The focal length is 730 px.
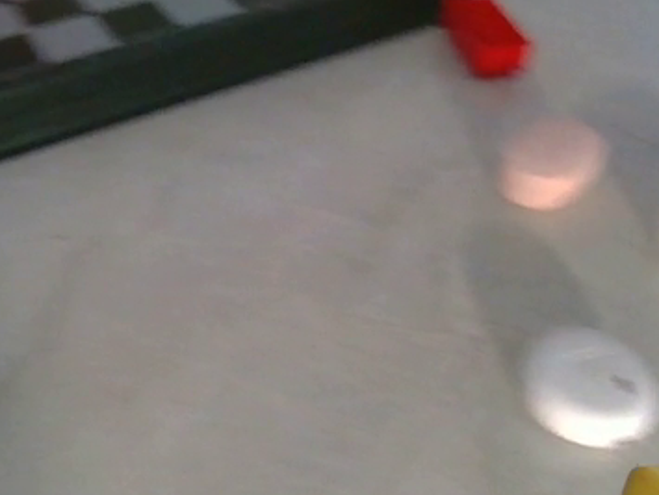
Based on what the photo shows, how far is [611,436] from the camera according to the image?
0.283 metres

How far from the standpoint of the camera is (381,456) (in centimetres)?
28.2

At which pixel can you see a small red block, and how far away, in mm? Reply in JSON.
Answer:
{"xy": [485, 34], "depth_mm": 463}

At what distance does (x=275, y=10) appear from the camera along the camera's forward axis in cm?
43.4

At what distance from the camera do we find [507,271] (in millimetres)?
354

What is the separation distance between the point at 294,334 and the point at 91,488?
0.345ft

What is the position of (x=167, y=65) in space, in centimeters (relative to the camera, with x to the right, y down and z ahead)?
(-9.3, -10.5, 41.0)

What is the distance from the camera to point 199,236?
35.5 centimetres

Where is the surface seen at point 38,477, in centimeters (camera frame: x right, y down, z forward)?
(-10.9, 8.6, 26.2)

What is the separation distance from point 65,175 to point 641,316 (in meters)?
0.291

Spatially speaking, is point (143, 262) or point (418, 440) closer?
point (418, 440)

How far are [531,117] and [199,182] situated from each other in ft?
0.659

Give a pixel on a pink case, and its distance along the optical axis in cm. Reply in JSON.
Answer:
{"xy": [554, 164], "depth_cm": 37.4}

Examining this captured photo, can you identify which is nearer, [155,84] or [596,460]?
[596,460]

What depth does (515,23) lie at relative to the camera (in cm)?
52.3

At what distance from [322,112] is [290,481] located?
233 mm

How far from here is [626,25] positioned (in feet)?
1.733

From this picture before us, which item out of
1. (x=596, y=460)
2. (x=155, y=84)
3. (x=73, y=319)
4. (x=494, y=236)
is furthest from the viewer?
(x=155, y=84)

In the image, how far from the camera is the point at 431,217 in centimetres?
37.7
